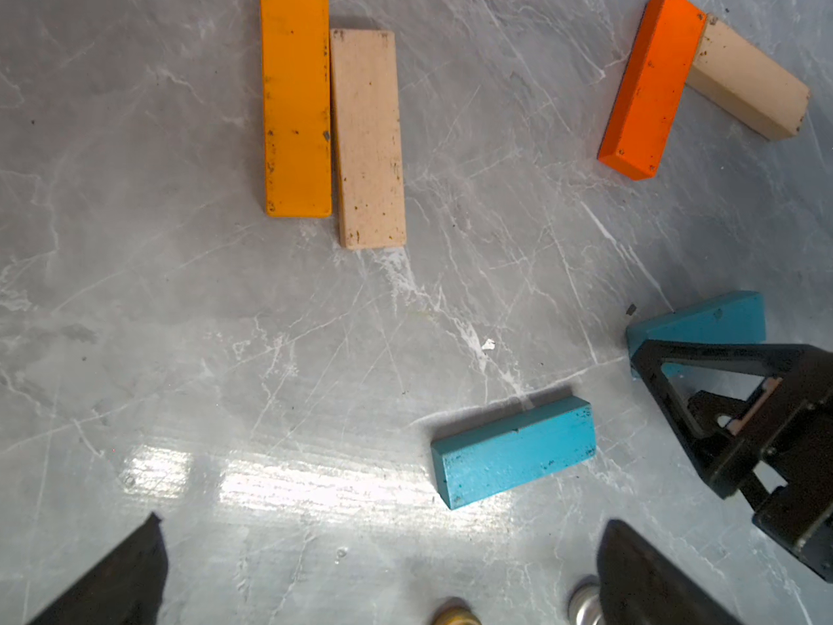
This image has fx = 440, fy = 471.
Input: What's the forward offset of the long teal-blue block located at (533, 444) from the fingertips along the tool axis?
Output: The long teal-blue block located at (533, 444) is 0.112 m ahead.
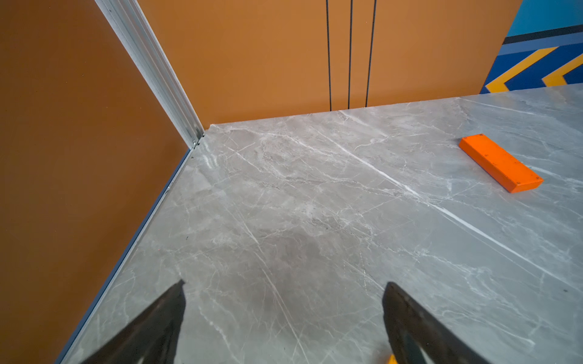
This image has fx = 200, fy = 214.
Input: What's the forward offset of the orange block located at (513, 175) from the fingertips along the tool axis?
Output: The orange block located at (513, 175) is 0.152 m ahead.
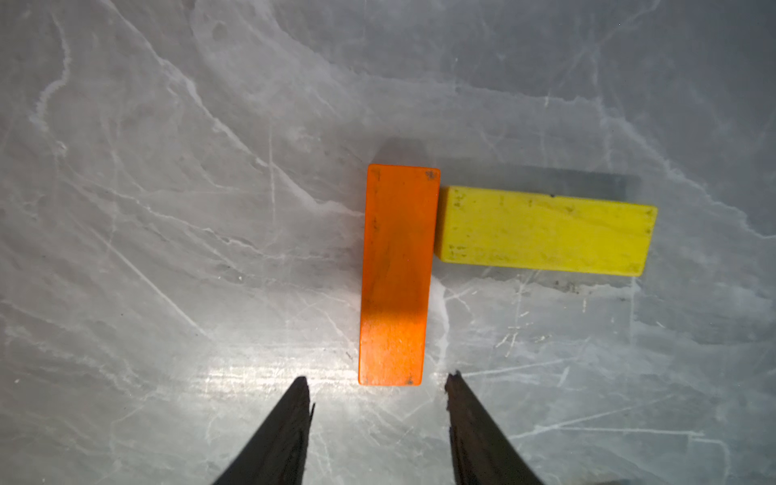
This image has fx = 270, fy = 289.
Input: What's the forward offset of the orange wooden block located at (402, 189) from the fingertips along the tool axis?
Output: The orange wooden block located at (402, 189) is 0.041 m ahead.
